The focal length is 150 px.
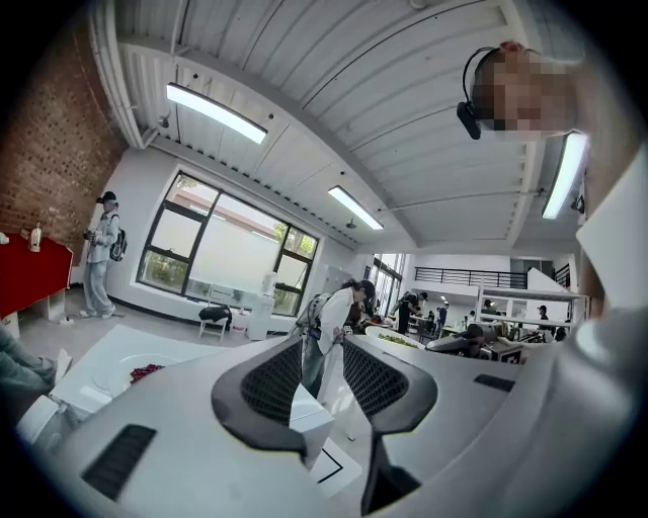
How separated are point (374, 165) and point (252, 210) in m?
2.601

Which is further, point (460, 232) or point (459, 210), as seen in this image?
point (460, 232)

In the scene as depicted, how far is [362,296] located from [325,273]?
2.005m

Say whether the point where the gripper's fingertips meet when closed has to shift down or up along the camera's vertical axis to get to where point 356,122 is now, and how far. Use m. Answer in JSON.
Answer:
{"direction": "up", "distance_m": 1.463}

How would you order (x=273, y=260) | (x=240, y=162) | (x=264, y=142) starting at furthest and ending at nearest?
1. (x=273, y=260)
2. (x=240, y=162)
3. (x=264, y=142)

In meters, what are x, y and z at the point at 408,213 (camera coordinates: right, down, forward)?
(1.524, -0.847, 2.474)

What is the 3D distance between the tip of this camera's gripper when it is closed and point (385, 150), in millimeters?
2010

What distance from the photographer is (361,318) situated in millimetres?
4555

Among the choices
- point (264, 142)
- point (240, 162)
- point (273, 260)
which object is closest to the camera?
point (264, 142)

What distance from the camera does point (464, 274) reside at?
4.287m

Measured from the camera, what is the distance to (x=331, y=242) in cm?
418.4

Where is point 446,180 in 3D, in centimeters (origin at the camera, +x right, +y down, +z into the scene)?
(156.1, -103.0, 151.1)

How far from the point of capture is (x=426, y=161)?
1.386 meters

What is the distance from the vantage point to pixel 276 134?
5.084ft

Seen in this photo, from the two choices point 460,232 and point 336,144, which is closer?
point 336,144

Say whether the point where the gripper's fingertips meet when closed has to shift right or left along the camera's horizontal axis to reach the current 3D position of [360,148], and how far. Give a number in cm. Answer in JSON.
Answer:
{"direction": "right", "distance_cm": 43.3}

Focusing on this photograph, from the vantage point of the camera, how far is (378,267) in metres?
5.251

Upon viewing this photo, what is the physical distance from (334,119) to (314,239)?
3077 millimetres

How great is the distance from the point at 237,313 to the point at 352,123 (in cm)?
316.5

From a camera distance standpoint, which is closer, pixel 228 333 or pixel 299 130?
pixel 299 130

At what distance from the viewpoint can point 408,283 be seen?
208.00 inches

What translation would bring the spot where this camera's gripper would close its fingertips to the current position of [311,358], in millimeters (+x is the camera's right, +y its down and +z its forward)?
(-124, 897, 1231)

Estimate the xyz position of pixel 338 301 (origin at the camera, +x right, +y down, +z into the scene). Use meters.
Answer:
(0.147, 0.392, 1.433)

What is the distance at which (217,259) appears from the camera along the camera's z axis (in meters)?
2.686

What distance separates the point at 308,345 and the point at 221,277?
2.396 m

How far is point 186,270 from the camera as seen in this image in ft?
7.544

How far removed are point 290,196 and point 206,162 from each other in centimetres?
177.0
